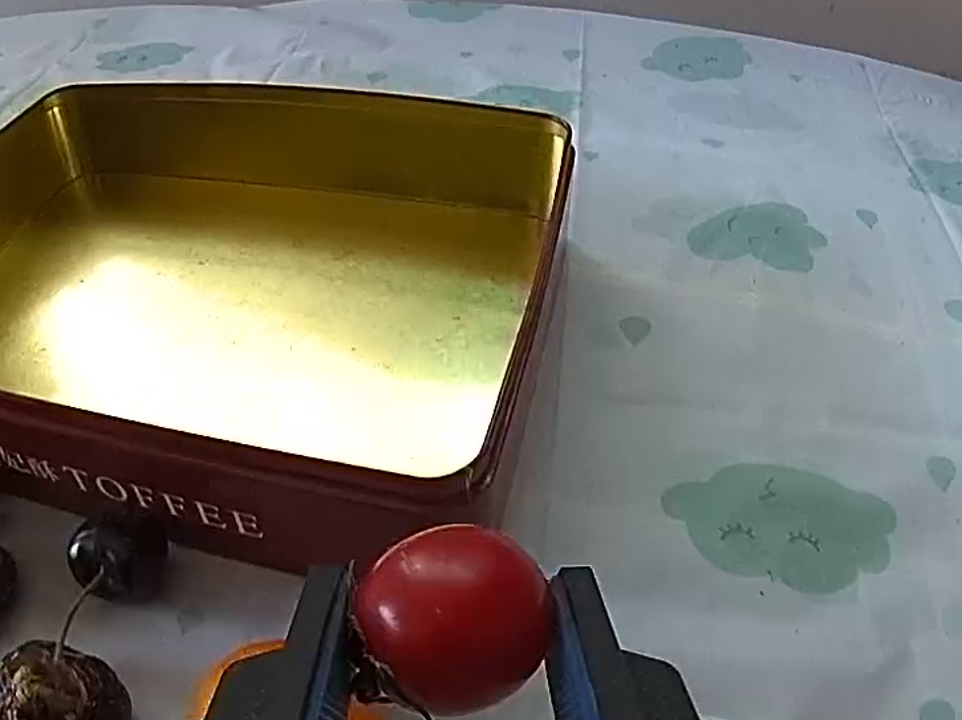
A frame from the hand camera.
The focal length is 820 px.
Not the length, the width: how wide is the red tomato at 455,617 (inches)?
1
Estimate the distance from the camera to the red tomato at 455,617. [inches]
4
